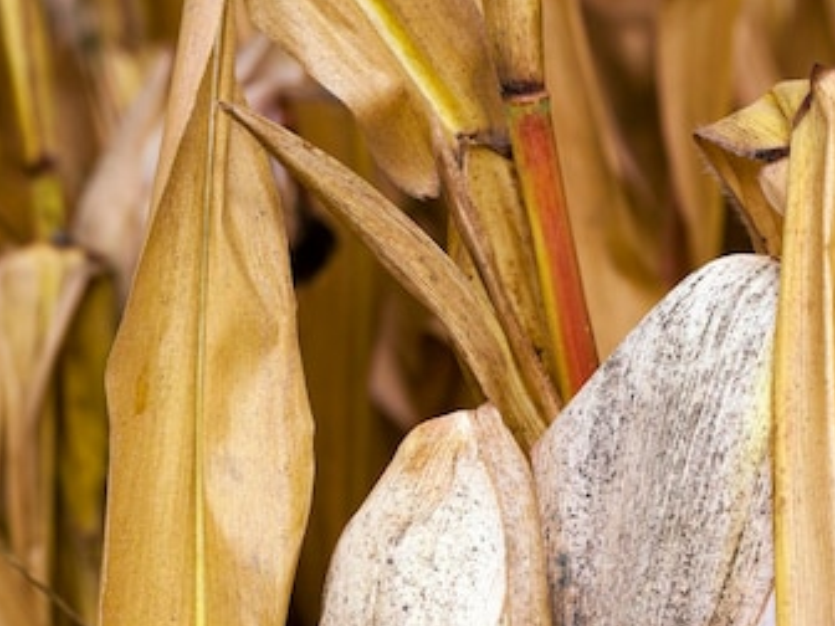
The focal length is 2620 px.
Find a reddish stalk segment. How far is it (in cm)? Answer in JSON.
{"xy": [552, 239], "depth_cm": 84.4}
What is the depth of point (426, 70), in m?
0.869
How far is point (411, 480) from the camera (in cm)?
77.7
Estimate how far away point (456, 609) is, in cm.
75.6
